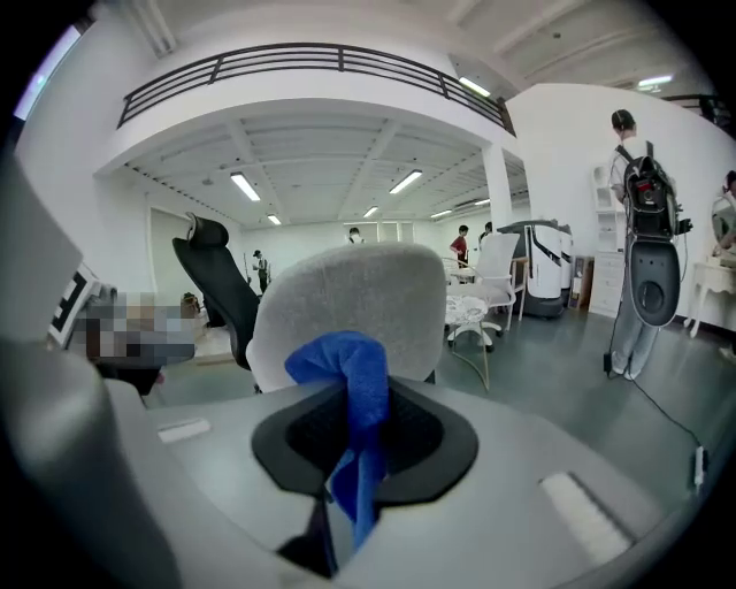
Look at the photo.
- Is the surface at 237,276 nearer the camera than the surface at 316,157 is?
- yes
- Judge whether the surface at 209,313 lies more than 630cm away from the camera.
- no
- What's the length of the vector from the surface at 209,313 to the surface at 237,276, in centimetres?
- Best guess: 366.4cm.
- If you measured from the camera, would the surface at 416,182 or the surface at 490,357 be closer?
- The surface at 490,357, by the look of it.
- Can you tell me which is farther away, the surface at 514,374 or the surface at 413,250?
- Farther: the surface at 514,374
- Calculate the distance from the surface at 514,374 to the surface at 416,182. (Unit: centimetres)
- About 437.0cm.
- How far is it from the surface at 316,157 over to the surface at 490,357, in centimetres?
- They're about 348.4cm apart.
